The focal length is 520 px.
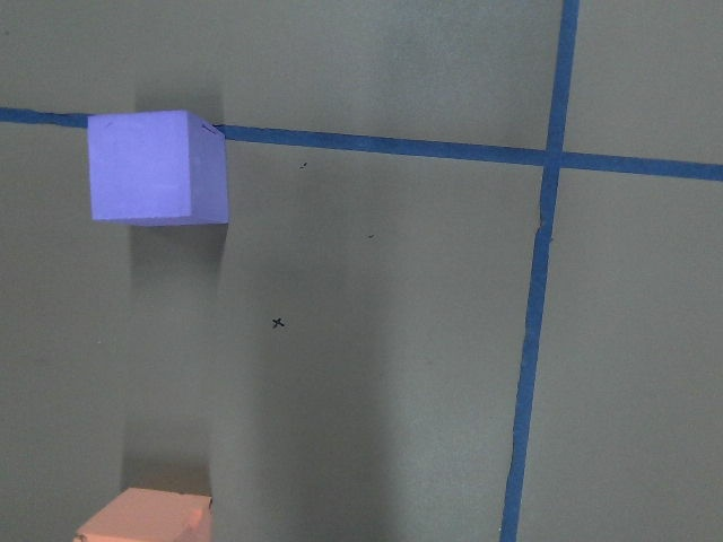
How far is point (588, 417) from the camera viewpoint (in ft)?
1.099

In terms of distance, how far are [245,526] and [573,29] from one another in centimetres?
39.1

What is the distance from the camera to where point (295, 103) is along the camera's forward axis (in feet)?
1.135

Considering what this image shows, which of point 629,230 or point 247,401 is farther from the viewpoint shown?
point 247,401

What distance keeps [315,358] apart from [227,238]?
0.329 feet

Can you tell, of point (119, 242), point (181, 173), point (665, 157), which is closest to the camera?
point (181, 173)

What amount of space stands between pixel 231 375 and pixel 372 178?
16.3 cm

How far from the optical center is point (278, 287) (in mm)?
350

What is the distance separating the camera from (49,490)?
36.9cm

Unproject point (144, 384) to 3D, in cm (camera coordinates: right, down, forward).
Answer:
(-15.1, 8.0, 36.0)

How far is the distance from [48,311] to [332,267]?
0.668 feet

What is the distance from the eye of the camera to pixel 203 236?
354 millimetres

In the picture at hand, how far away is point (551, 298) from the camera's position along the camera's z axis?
33.5 centimetres

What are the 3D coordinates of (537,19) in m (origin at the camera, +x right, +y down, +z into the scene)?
(0.110, -0.158, 0.331)

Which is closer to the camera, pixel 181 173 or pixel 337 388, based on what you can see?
pixel 181 173

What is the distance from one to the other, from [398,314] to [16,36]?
1.077 feet

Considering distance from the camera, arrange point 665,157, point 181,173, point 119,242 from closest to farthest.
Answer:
point 181,173 < point 665,157 < point 119,242

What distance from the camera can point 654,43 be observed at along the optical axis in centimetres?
32.5

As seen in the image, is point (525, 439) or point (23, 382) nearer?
point (525, 439)

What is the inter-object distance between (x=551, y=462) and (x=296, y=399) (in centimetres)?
17.1

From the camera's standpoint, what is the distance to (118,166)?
0.296 metres

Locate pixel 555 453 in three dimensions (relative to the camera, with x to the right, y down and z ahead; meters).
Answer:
(0.124, 0.119, 0.337)

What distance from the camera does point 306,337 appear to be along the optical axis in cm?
34.9
